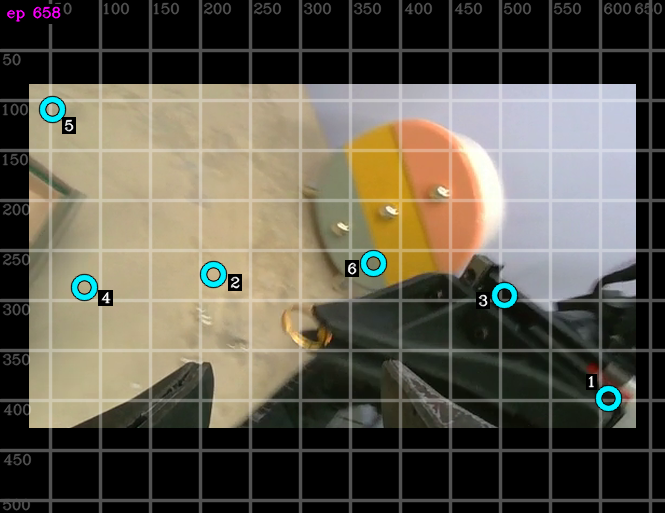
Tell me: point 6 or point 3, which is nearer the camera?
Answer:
point 3
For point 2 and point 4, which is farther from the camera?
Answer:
point 2
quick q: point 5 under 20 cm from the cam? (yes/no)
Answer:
no
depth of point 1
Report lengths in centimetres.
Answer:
18.4 cm
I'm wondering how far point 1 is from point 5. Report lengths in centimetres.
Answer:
47.3 cm
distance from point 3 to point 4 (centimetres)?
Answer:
34.4 cm
